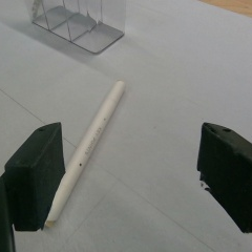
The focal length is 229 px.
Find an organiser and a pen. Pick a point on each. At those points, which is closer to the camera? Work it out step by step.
Organiser: at (79, 23), depth ≈ 25.5 cm
Pen: at (96, 130), depth ≈ 19.6 cm
Depths: 19.6 < 25.5
Closer to the camera: pen
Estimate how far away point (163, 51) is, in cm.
27.3
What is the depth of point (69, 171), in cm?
17.5
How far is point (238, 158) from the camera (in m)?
0.075
